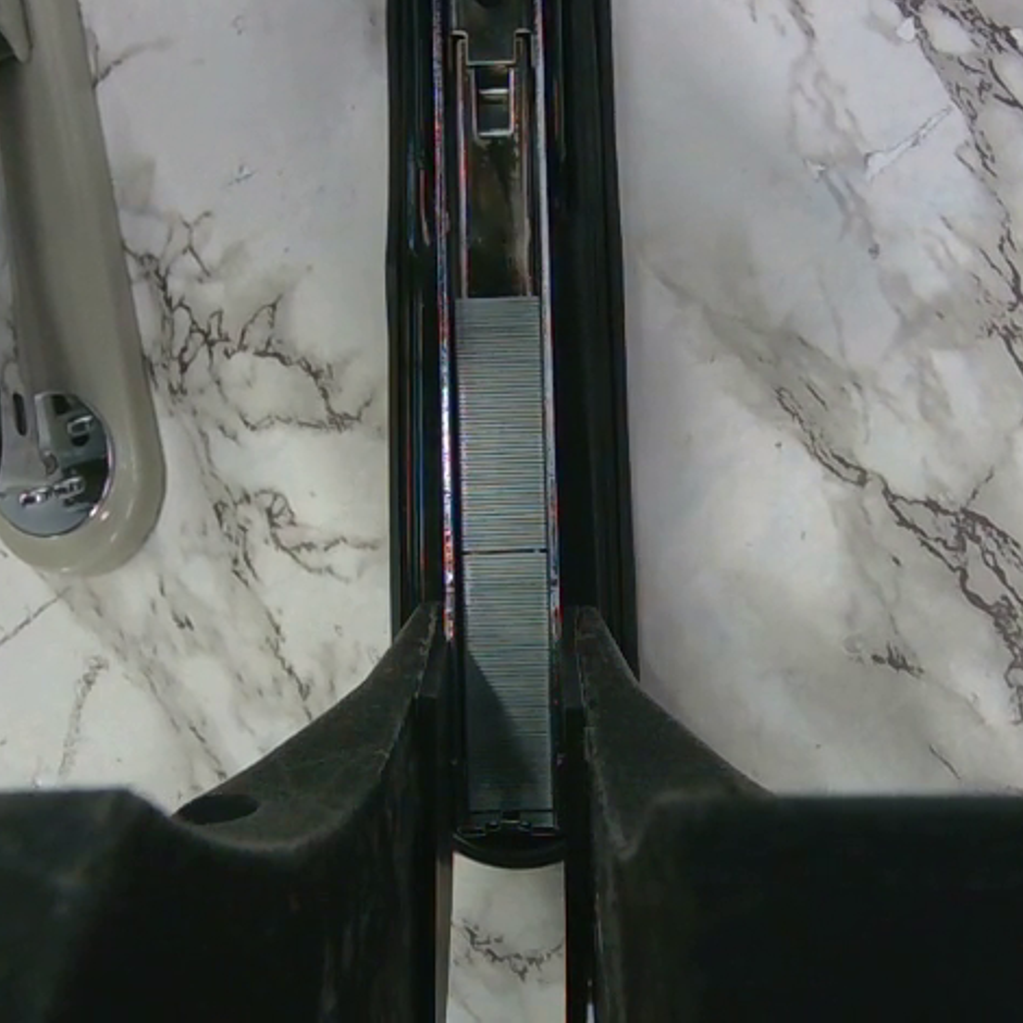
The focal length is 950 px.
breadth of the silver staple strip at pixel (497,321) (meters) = 0.012
